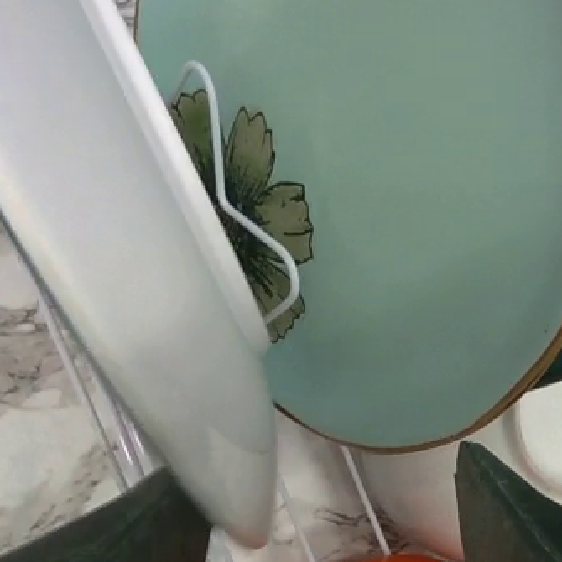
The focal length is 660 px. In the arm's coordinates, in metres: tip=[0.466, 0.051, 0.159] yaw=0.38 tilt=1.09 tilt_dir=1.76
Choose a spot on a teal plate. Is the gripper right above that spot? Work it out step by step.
Teal plate: at (428, 128)
Spot straight below the gripper: (237, 480)
Offset right in the picture ≈ 0.026 m
Offset up in the picture ≈ 0.087 m
Picture right, in the arm's axes = (cos(yaw), sin(yaw)) = (cos(0.38), sin(0.38)) = (0.929, 0.371)
Picture up, in the arm's axes = (-sin(yaw), cos(yaw)) = (-0.371, 0.929)
Move = offset right * picture right + offset up * picture up = 0.026 * (0.929, 0.371) + 0.087 * (-0.371, 0.929) = (-0.008, 0.090) m
New position = tip + move = (0.466, 0.051) + (-0.008, 0.090) = (0.458, 0.141) m
Distance to move = sqrt((-0.008)^2 + 0.090^2) = 0.090 m
Lined up (within 0.02 m)? 0.090 >= 0.02, so no
